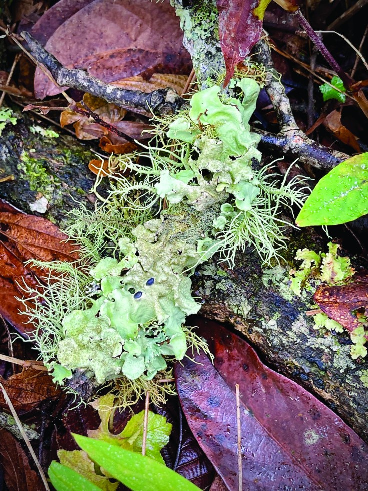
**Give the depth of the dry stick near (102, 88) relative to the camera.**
roughly 28.1 cm

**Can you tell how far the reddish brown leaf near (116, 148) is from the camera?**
roughly 29.0 cm

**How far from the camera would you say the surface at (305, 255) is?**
roughly 26.4 cm

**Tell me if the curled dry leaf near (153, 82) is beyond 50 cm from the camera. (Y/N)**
N

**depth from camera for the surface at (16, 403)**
roughly 28.5 cm

